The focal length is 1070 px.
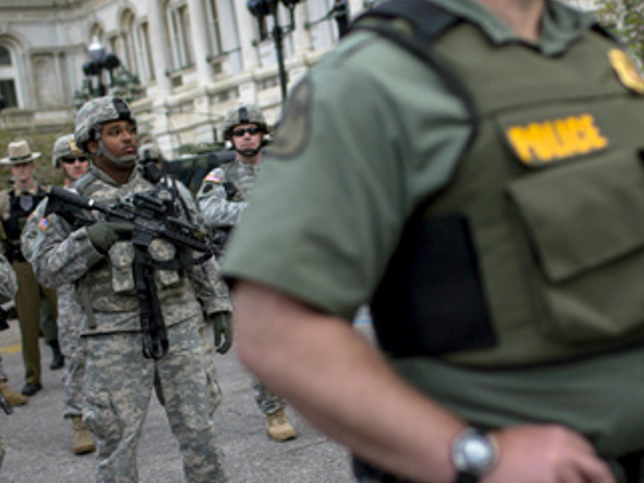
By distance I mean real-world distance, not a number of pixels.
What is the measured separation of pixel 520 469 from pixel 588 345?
7.7 inches

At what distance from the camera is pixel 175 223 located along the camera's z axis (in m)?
5.12

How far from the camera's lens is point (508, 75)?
4.64ft

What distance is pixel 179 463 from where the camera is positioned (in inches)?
260

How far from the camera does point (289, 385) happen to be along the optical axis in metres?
1.34

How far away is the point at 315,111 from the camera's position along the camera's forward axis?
4.50 ft

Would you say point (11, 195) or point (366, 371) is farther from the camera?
point (11, 195)

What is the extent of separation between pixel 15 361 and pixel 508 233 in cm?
1266

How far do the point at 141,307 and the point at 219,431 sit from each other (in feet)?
8.55

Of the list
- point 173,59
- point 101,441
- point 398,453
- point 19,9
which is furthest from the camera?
point 19,9

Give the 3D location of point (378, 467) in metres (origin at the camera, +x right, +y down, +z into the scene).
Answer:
(0.08, 0.31, 1.46)

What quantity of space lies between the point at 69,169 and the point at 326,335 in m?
7.46

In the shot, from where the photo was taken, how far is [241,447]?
22.2ft

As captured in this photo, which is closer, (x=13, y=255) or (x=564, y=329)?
(x=564, y=329)

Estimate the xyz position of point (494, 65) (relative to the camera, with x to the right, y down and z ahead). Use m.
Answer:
(0.23, -0.23, 1.42)

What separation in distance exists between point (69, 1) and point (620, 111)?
2190 inches

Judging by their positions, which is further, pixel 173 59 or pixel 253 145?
pixel 173 59

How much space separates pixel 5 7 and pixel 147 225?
172 feet

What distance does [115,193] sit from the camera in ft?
17.3

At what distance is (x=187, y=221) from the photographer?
528 centimetres

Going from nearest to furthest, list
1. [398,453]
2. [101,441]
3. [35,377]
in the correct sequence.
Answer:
[398,453]
[101,441]
[35,377]

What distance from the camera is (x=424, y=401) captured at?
4.32ft

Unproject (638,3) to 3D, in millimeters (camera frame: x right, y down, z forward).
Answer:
(5508, -4155, 18357)
